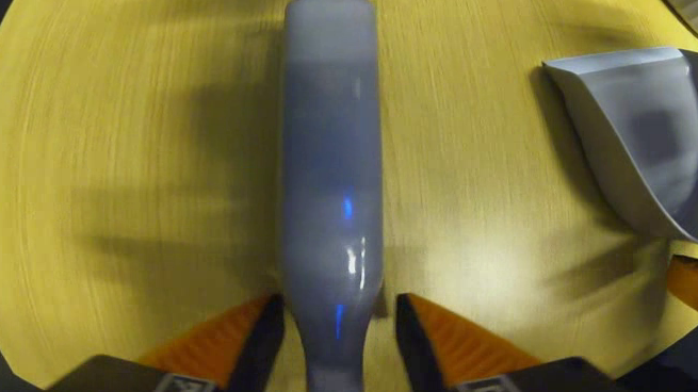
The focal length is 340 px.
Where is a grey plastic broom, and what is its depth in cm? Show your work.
Position in the image: (329, 153)
Edges: (280, 256), (382, 256)
Size in the image = 382 - 280 = 102 px
True size ≈ 3.5 cm
Depth = focal length · true size / size in the image = 340 · 3.5 / 102 = 11.7 cm
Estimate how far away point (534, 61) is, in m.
0.177
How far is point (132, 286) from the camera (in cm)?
14.2
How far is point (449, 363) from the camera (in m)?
0.081
